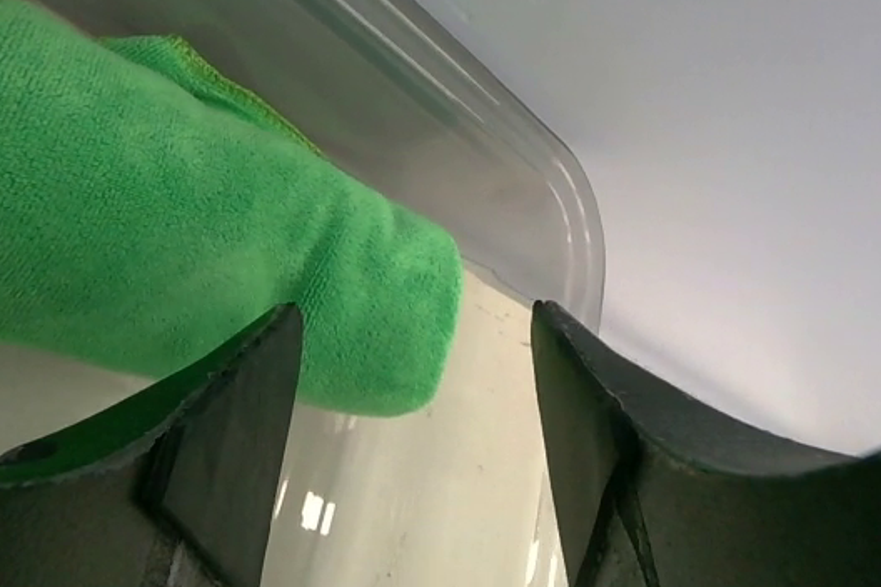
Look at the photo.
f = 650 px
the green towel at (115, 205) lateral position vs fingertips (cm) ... left 7.1
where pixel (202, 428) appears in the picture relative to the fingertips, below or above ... below
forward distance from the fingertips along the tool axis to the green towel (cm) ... 2.1
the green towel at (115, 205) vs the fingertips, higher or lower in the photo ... higher
